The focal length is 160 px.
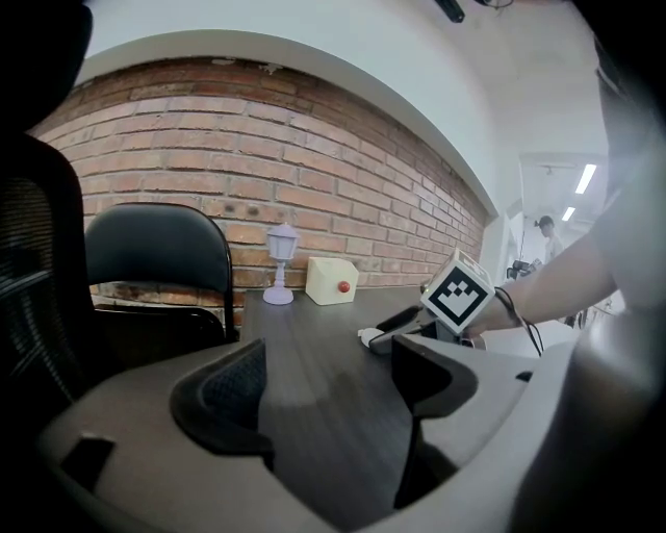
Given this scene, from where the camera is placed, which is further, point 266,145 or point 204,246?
point 266,145

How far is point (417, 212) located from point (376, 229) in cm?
27.0

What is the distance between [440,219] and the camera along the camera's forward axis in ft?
2.451

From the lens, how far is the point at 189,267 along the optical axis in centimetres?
29.4

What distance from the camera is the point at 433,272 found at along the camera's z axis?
0.802 meters

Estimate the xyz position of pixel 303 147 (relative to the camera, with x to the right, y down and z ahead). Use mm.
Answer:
(-81, -333, 389)

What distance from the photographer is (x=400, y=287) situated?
2.170 ft

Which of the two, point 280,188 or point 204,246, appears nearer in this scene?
point 204,246

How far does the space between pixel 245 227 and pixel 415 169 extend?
0.722 meters

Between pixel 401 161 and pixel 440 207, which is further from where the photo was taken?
pixel 440 207

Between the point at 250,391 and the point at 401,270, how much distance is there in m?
0.698

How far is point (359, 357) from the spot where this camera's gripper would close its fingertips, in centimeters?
15.1

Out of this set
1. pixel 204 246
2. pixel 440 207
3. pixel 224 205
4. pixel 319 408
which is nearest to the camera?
pixel 319 408

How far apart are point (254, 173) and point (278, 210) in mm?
119

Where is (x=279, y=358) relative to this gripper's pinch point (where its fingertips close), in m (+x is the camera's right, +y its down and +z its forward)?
(-0.081, 0.083, 0.086)

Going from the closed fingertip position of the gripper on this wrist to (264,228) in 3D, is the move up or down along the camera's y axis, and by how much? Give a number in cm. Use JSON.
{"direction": "up", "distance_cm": 14.5}

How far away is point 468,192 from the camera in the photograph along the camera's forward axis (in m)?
0.885

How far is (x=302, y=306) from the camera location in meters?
0.368

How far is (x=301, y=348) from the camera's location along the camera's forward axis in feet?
0.741

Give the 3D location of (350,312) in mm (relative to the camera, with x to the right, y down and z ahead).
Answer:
(46, 122, 371)

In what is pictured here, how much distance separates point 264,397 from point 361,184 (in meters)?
0.576

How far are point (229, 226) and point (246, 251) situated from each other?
78mm

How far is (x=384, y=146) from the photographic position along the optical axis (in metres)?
0.503

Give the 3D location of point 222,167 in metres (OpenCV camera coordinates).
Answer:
(-0.276, -0.243, 0.314)

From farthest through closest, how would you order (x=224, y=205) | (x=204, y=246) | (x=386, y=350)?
(x=224, y=205)
(x=204, y=246)
(x=386, y=350)

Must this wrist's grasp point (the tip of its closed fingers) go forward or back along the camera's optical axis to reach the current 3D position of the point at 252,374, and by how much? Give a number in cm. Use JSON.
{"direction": "back", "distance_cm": 4.5}

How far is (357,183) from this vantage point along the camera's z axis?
1.598 ft
